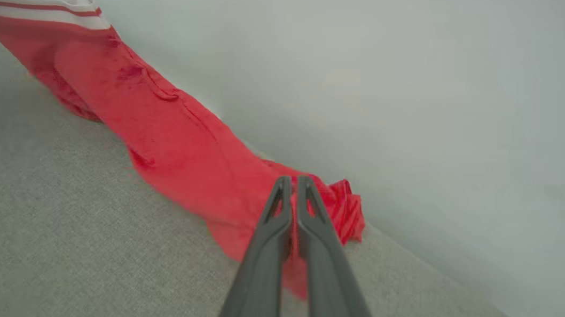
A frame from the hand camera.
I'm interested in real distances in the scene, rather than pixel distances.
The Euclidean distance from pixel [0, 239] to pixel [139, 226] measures 0.098 m.
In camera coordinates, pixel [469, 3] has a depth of 0.254 m.
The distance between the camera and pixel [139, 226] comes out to 0.226 m.
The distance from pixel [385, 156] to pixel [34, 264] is 0.409 m.
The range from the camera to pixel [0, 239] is 0.192 m.
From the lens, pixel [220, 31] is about 0.443 m away.
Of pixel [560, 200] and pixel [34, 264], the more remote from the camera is pixel [560, 200].
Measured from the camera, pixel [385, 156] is 0.397 m away.
